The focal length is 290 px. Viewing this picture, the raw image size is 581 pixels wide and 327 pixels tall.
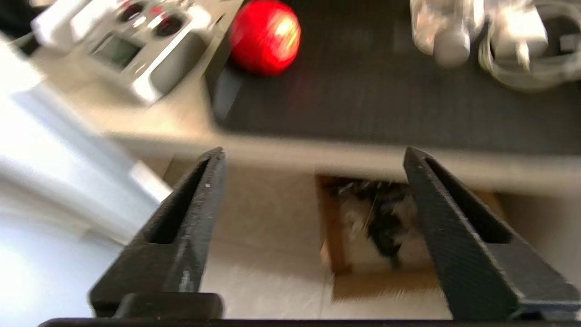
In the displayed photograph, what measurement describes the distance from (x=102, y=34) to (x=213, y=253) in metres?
0.92

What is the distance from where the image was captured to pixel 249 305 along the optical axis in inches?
41.30

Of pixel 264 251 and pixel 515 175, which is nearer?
pixel 515 175

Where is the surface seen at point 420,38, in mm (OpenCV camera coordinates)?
(141, -136, 317)

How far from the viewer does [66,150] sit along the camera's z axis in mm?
254

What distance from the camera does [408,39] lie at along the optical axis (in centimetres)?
36.1

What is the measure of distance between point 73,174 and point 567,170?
0.44m

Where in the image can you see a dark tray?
(386,91)

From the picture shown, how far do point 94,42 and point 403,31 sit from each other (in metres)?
0.44

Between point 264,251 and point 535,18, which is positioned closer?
point 535,18

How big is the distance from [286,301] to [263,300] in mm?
81

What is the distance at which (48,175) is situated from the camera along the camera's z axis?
0.810 feet

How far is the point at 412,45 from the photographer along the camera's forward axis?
1.162 ft

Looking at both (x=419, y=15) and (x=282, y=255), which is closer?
(x=419, y=15)

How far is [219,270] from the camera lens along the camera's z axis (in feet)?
3.72

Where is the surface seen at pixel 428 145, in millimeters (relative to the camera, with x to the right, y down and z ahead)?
(136, -18, 289)

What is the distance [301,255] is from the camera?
1122mm

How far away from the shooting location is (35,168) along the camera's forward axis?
0.779 feet

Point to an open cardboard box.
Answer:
(386, 236)
